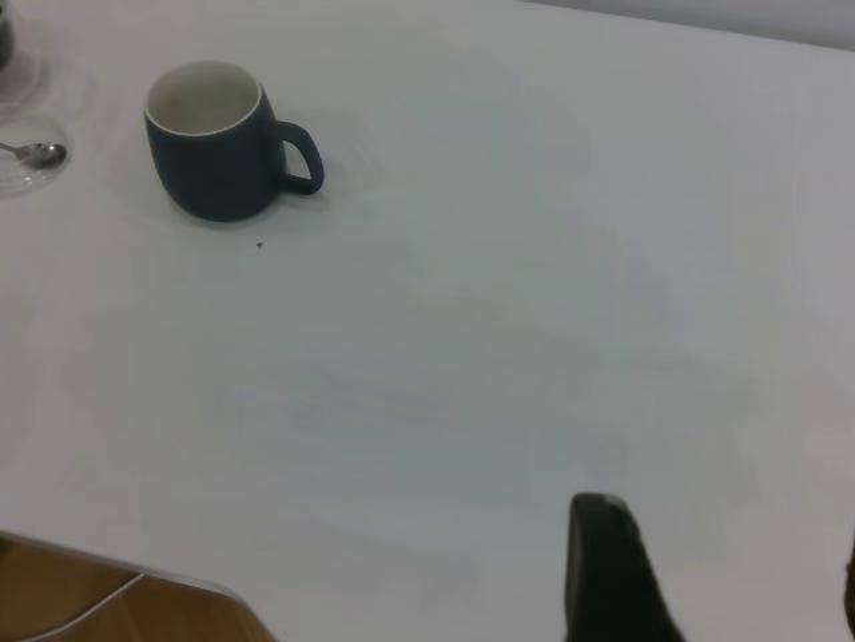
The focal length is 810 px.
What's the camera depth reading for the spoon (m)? 0.640 m
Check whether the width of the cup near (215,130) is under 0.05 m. no
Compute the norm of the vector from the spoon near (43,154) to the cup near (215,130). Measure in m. 0.175 m
